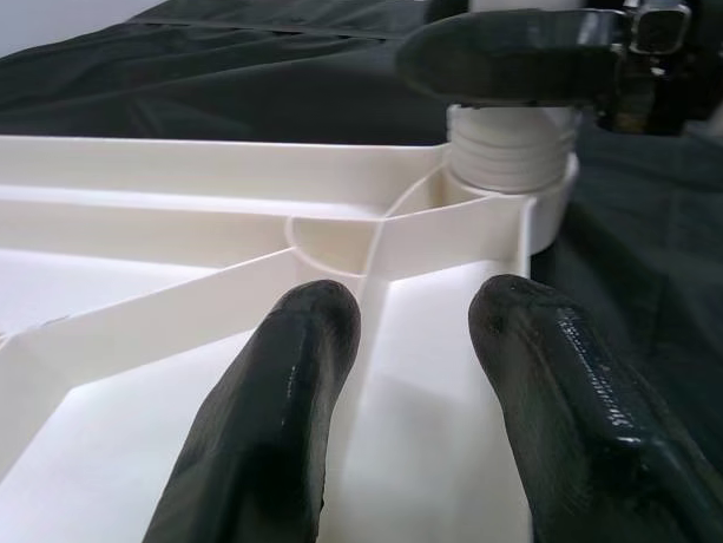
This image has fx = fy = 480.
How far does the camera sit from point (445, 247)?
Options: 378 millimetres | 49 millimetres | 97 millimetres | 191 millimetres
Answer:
191 millimetres
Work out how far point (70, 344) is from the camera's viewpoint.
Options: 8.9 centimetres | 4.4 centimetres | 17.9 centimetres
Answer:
17.9 centimetres
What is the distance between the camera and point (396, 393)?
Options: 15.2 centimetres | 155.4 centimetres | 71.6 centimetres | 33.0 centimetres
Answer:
15.2 centimetres
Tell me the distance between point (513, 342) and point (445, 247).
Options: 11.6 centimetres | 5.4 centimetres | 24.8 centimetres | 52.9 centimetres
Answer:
11.6 centimetres
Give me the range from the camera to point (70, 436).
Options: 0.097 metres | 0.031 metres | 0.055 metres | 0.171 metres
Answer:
0.171 metres
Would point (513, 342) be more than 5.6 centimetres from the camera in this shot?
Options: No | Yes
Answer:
Yes
